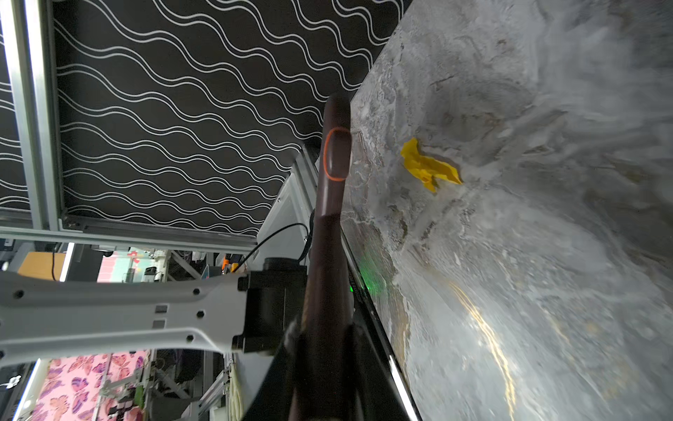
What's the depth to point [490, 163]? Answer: about 213mm
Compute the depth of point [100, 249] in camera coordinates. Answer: about 650mm
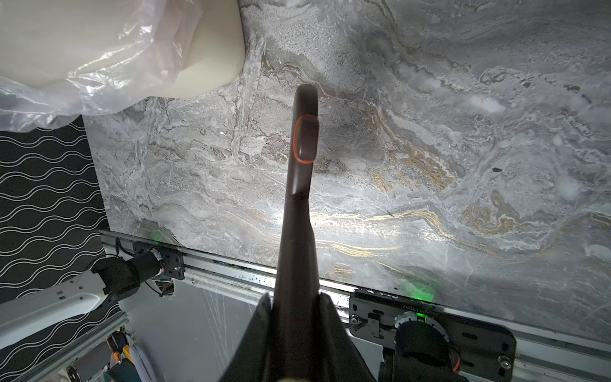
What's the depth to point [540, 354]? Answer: about 253mm
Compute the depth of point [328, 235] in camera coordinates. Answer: about 345mm
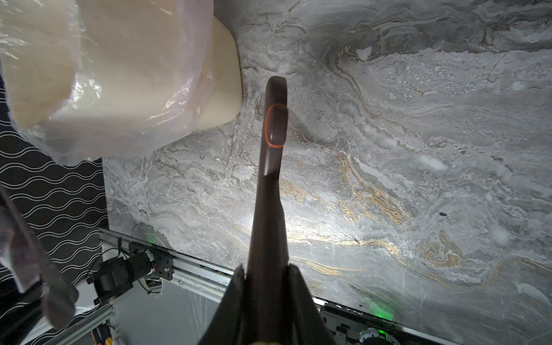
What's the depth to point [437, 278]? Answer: about 278mm
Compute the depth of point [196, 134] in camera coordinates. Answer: about 463mm
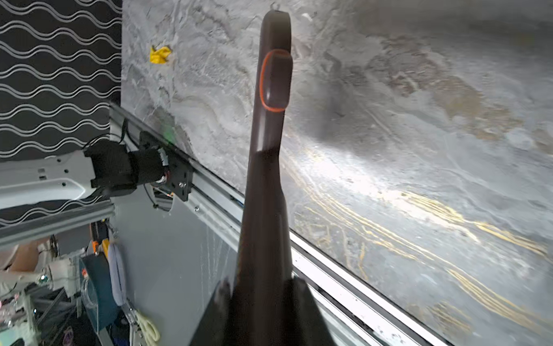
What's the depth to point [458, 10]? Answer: about 212mm
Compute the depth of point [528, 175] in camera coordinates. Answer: about 211mm
